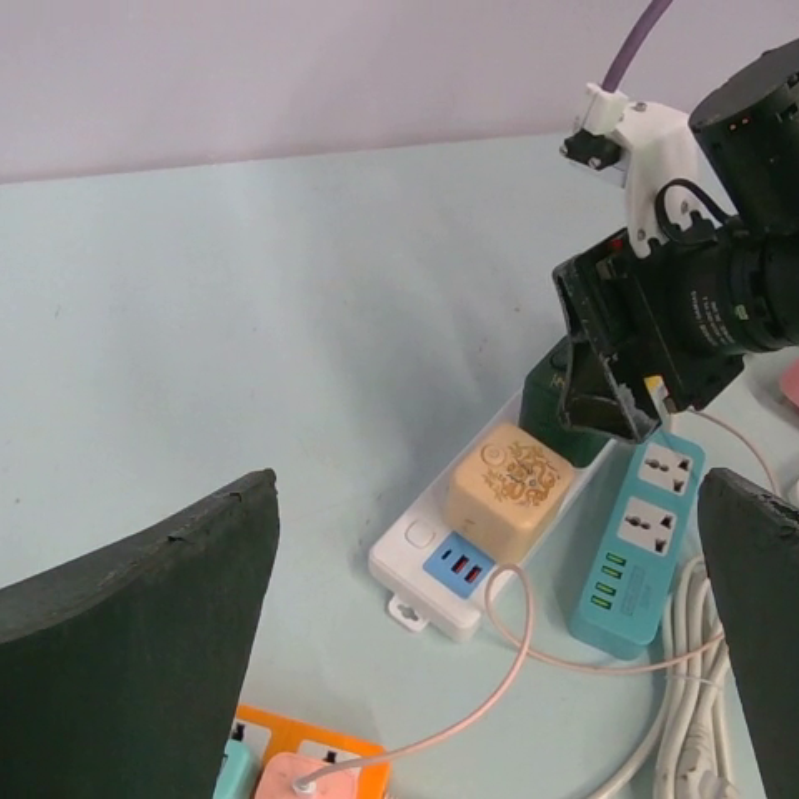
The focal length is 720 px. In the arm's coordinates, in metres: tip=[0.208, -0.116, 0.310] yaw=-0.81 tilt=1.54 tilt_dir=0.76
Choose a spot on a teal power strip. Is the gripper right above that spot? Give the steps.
Teal power strip: pixel (615, 623)
Going straight down, the gripper lands at: (427, 780)
Gap right in the picture ≈ 0.106 m
Gap up in the picture ≈ 0.081 m
Picture right, in the arm's axes = (cos(yaw), sin(yaw)) = (cos(-0.81), sin(-0.81)) = (0.689, -0.724)
Picture up, in the arm's axes = (-sin(yaw), cos(yaw)) = (0.724, 0.689)
Move = gap right * picture right + gap up * picture up = 0.106 * (0.689, -0.724) + 0.081 * (0.724, 0.689) = (0.132, -0.021) m
New position = tip + move = (0.208, -0.116) + (0.132, -0.021) = (0.340, -0.137) m
Length of the move = sqrt(0.132^2 + (-0.021)^2) = 0.134 m
Lined up (within 0.02 m)? 0.134 >= 0.02, so no
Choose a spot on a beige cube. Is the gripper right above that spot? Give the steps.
Beige cube: pixel (511, 478)
Going straight down, the gripper lands at: (427, 780)
Gap right in the picture ≈ 0.038 m
Gap up in the picture ≈ 0.140 m
Picture right, in the arm's axes = (cos(yaw), sin(yaw)) = (cos(-0.81), sin(-0.81)) = (0.689, -0.724)
Picture up, in the arm's axes = (-sin(yaw), cos(yaw)) = (0.724, 0.689)
Move = gap right * picture right + gap up * picture up = 0.038 * (0.689, -0.724) + 0.140 * (0.724, 0.689) = (0.128, 0.069) m
New position = tip + move = (0.208, -0.116) + (0.128, 0.069) = (0.336, -0.047) m
Length of the move = sqrt(0.128^2 + 0.069^2) = 0.145 m
Lined up (within 0.02 m)? 0.145 >= 0.02, so no
